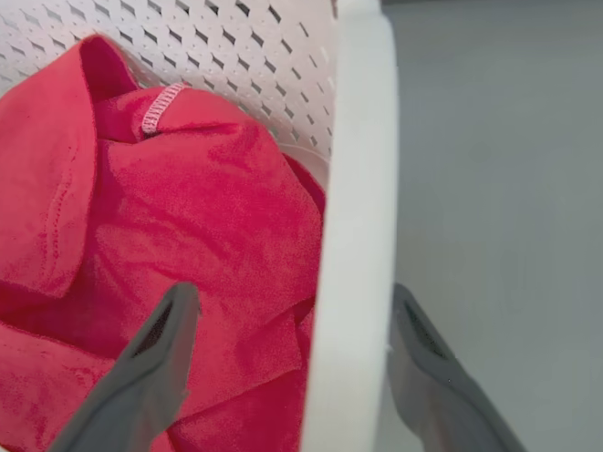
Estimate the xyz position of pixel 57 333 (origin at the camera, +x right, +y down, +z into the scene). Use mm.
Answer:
(-91, 41, 163)

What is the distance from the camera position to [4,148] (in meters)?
0.175

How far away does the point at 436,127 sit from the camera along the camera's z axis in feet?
0.730

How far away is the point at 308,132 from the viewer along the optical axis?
7.01 inches

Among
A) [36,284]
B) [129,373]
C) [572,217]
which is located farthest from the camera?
[572,217]

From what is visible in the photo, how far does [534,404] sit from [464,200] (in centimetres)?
9.3

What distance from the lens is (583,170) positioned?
203 millimetres

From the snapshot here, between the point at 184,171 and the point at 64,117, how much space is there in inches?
2.12

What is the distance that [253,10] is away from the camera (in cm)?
13.7

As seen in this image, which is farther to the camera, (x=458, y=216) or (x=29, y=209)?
(x=458, y=216)

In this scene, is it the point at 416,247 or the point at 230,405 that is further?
the point at 416,247

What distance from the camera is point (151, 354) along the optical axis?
0.272 feet

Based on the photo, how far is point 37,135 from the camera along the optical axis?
17.4cm

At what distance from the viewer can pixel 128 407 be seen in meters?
0.073

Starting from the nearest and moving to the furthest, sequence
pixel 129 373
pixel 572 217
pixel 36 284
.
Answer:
1. pixel 129 373
2. pixel 36 284
3. pixel 572 217

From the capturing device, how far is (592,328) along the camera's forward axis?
192mm

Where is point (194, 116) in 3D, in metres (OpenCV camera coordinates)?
(-0.043, -0.044, 0.176)

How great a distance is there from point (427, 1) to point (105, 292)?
0.683 ft

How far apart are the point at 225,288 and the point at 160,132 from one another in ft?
0.230

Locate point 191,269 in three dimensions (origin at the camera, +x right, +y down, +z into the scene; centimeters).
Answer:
(-4.3, 1.7, 17.0)

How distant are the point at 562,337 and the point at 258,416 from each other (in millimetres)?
132

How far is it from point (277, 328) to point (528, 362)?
112mm
